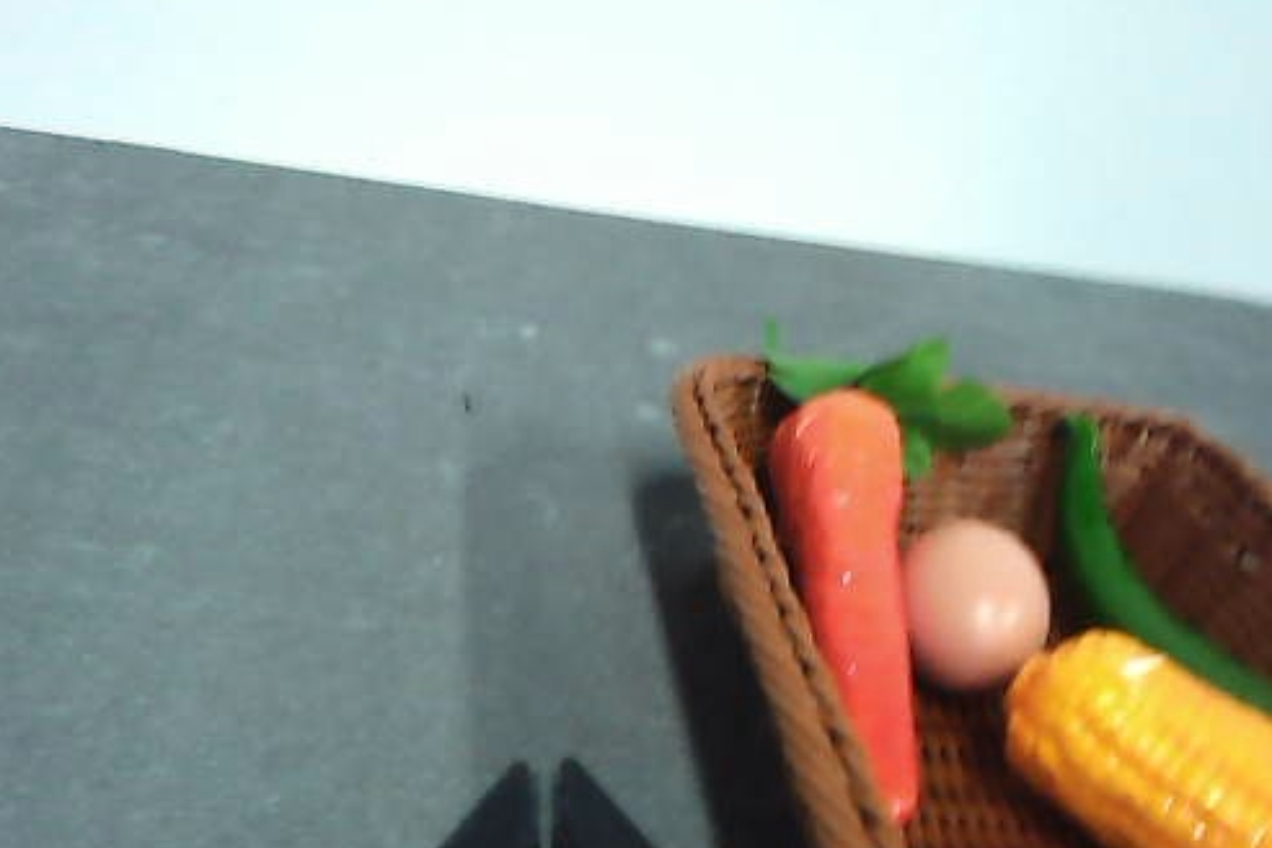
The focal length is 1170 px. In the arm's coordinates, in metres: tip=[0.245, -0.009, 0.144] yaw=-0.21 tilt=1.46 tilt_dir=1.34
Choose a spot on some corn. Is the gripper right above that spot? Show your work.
Corn: pixel (1208, 795)
Where the gripper would land: below the picture
Offset right in the picture ~ 0.157 m
Offset up in the picture ~ 0.108 m
Picture right, in the arm's axes = (cos(yaw), sin(yaw)) = (cos(-0.21), sin(-0.21)) = (0.978, -0.208)
Picture up, in the arm's axes = (-sin(yaw), cos(yaw)) = (0.208, 0.978)
Move = offset right * picture right + offset up * picture up = 0.157 * (0.978, -0.208) + 0.108 * (0.208, 0.978) = (0.176, 0.073) m
Goal = tip + move = (0.245, -0.009) + (0.176, 0.073) = (0.421, 0.064) m
Length of the move = sqrt(0.176**2 + 0.073**2) = 0.191 m
Lined up (within 0.02 m)? 0.191 >= 0.02, so no
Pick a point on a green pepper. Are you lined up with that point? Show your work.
Green pepper: pixel (1115, 593)
Where the gripper would land: below the picture
Offset right in the picture ~ 0.185 m
Offset up in the picture ~ 0.211 m
Picture right, in the arm's axes = (cos(yaw), sin(yaw)) = (cos(-0.21), sin(-0.21)) = (0.978, -0.208)
Picture up, in the arm's axes = (-sin(yaw), cos(yaw)) = (0.208, 0.978)
Move = offset right * picture right + offset up * picture up = 0.185 * (0.978, -0.208) + 0.211 * (0.208, 0.978) = (0.225, 0.168) m
Goal = tip + move = (0.245, -0.009) + (0.225, 0.168) = (0.470, 0.159) m
Length of the move = sqrt(0.225**2 + 0.168**2) = 0.281 m
Lined up (within 0.02 m)? 0.281 >= 0.02, so no
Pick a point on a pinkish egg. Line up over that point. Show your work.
Pinkish egg: pixel (978, 593)
Where the gripper would land: below the picture
Offset right in the picture ~ 0.129 m
Offset up in the picture ~ 0.182 m
Picture right, in the arm's axes = (cos(yaw), sin(yaw)) = (cos(-0.21), sin(-0.21)) = (0.978, -0.208)
Picture up, in the arm's axes = (-sin(yaw), cos(yaw)) = (0.208, 0.978)
Move = offset right * picture right + offset up * picture up = 0.129 * (0.978, -0.208) + 0.182 * (0.208, 0.978) = (0.164, 0.151) m
Goal = tip + move = (0.245, -0.009) + (0.164, 0.151) = (0.409, 0.142) m
Length of the move = sqrt(0.164**2 + 0.151**2) = 0.223 m
Already lined up (within 0.02 m)? 0.223 >= 0.02, so no
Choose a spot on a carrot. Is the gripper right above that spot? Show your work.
Carrot: pixel (833, 456)
Where the gripper would land: below the picture
Offset right in the picture ~ 0.091 m
Offset up in the picture ~ 0.219 m
Picture right, in the arm's axes = (cos(yaw), sin(yaw)) = (cos(-0.21), sin(-0.21)) = (0.978, -0.208)
Picture up, in the arm's axes = (-sin(yaw), cos(yaw)) = (0.208, 0.978)
Move = offset right * picture right + offset up * picture up = 0.091 * (0.978, -0.208) + 0.219 * (0.208, 0.978) = (0.135, 0.195) m
Goal = tip + move = (0.245, -0.009) + (0.135, 0.195) = (0.380, 0.186) m
Length of the move = sqrt(0.135**2 + 0.195**2) = 0.237 m
Lined up (within 0.02 m)? 0.237 >= 0.02, so no
